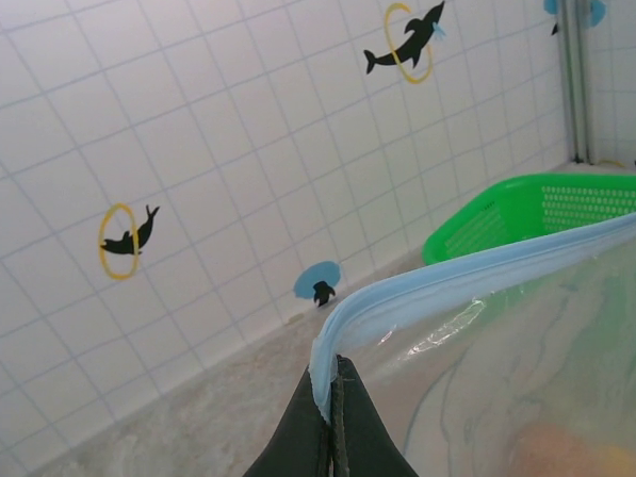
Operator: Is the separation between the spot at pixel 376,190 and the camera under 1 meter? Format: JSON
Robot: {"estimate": true}
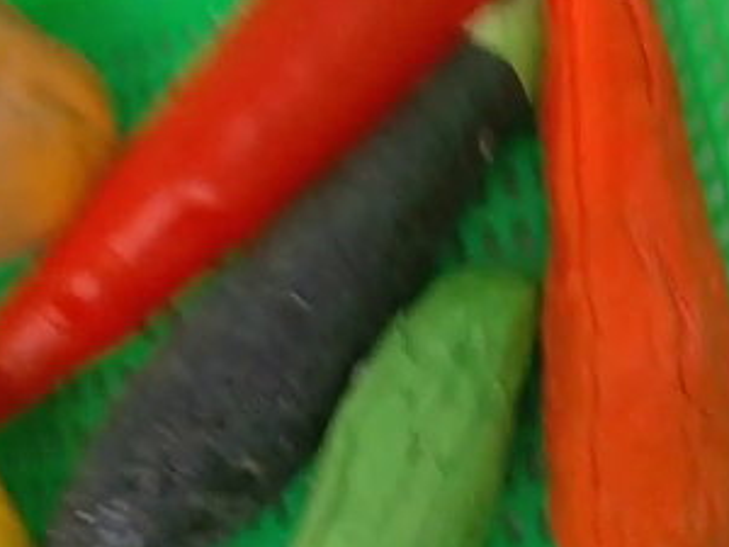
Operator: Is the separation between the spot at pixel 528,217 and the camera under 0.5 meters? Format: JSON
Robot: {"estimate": true}
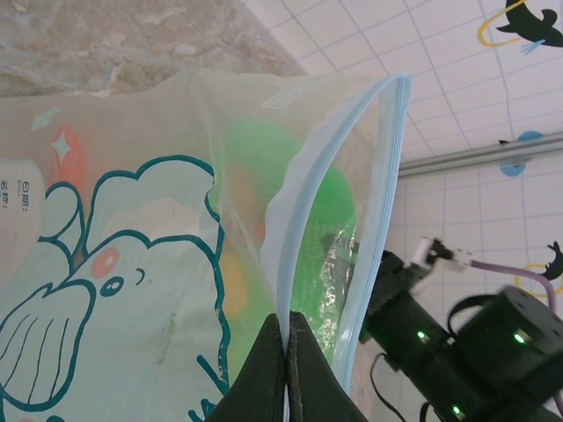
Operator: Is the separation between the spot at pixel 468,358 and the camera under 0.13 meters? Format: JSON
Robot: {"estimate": false}
